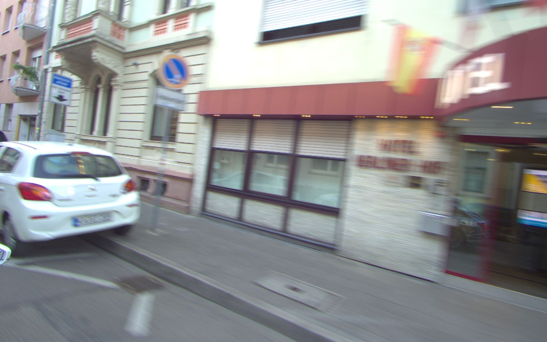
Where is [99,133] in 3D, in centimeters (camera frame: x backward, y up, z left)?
(-1017, 156, 634)

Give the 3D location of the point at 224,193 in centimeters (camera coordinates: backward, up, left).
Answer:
(-697, -35, 123)

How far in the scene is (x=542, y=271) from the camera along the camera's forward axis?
545 cm

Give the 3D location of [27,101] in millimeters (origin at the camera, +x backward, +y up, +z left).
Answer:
(-13710, 3632, 12044)

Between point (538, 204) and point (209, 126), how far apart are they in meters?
6.83

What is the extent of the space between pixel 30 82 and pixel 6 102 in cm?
232

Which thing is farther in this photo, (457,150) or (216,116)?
(216,116)

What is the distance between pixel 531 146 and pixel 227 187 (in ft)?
19.9

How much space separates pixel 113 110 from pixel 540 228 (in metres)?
11.9

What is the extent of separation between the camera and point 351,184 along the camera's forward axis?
5.22m

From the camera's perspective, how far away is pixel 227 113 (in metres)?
6.58

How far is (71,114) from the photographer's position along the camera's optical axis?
37.2ft

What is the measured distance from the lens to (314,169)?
621 centimetres

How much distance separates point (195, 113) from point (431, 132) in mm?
5648

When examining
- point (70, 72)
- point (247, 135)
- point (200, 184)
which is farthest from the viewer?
point (70, 72)

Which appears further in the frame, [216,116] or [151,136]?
[151,136]

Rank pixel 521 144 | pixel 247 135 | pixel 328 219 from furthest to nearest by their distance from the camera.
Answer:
pixel 247 135 > pixel 328 219 > pixel 521 144

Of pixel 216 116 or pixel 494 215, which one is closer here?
pixel 494 215

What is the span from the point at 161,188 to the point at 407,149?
268 inches

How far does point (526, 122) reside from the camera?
384 cm

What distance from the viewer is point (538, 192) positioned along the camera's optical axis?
18.9ft

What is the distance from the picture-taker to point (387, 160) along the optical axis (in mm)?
4919

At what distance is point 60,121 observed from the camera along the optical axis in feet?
43.3
